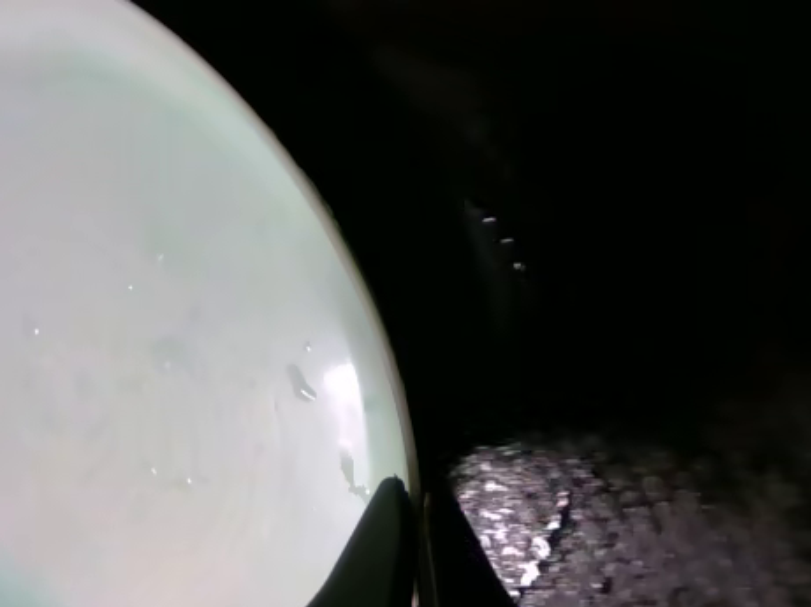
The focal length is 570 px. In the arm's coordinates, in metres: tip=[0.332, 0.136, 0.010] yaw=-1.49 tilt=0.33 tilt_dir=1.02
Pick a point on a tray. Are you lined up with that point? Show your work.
Tray: pixel (109, 317)
Where the gripper would land: (428, 470)
Offset right in the picture ≈ -0.070 m
Offset up in the picture ≈ 0.027 m
Picture right, in the arm's axes = (cos(yaw), sin(yaw)) = (cos(-1.49), sin(-1.49)) = (0.081, -0.997)
Picture up, in the arm's axes = (-sin(yaw), cos(yaw)) = (0.997, 0.081)
Move = offset right · picture right + offset up · picture up = -0.070 · (0.081, -0.997) + 0.027 · (0.997, 0.081) = (0.021, 0.072) m
Goal = tip + move = (0.332, 0.136) + (0.021, 0.072) = (0.353, 0.208) m
Length of the move = √(0.021² + 0.072²) = 0.075 m
Lined up (within 0.02 m)? 0.075 ≥ 0.02, so no
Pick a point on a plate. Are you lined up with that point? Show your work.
Plate: pixel (109, 352)
Where the gripper would land: (428, 470)
Offset right in the picture ≈ -0.071 m
Offset up in the picture ≈ 0.019 m
Picture right, in the arm's axes = (cos(yaw), sin(yaw)) = (cos(-1.49), sin(-1.49)) = (0.081, -0.997)
Picture up, in the arm's axes = (-sin(yaw), cos(yaw)) = (0.997, 0.081)
Move = offset right · picture right + offset up · picture up = -0.071 · (0.081, -0.997) + 0.019 · (0.997, 0.081) = (0.013, 0.072) m
Goal = tip + move = (0.332, 0.136) + (0.013, 0.072) = (0.345, 0.208) m
Length of the move = √(0.013² + 0.072²) = 0.073 m
Lined up (within 0.02 m)? 0.073 ≥ 0.02, so no
